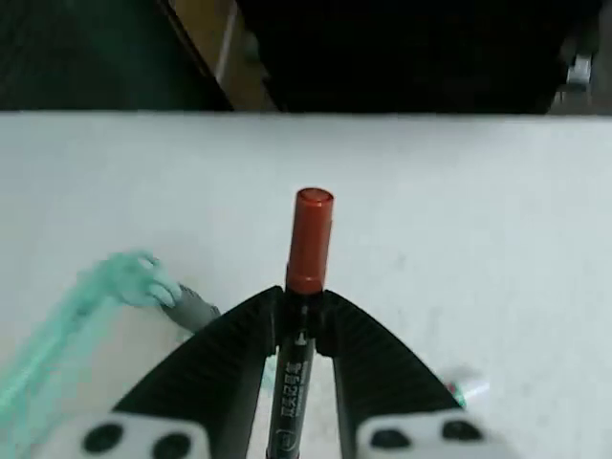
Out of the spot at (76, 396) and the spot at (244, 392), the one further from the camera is the spot at (76, 396).
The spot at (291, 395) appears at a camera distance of 147 mm.
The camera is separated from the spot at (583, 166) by 426 mm.
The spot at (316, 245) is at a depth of 129 mm.
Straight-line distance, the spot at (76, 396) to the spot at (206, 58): 1038 mm.
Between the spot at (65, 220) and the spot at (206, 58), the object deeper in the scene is the spot at (206, 58).
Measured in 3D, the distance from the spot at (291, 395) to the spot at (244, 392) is 56 mm.
